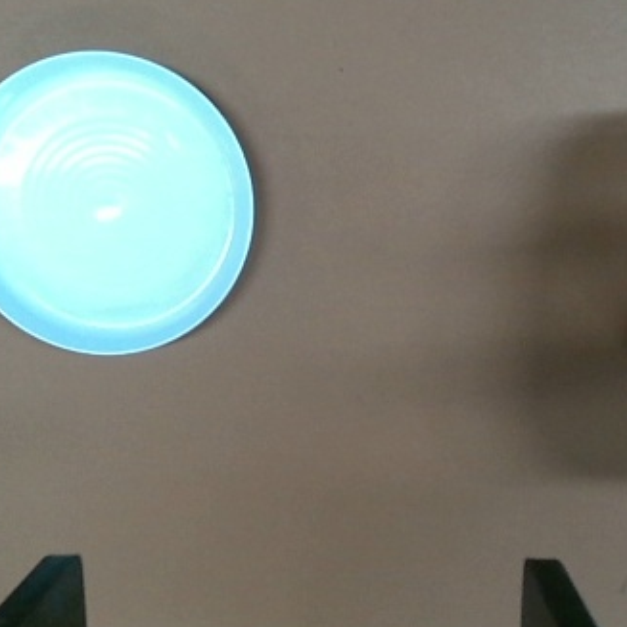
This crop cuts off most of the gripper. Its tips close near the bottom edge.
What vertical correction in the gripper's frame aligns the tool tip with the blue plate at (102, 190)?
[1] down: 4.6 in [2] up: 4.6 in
2
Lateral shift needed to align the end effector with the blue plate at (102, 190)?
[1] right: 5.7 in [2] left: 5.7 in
2
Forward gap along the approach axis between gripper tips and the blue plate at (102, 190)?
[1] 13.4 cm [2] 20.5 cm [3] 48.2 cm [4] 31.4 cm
4
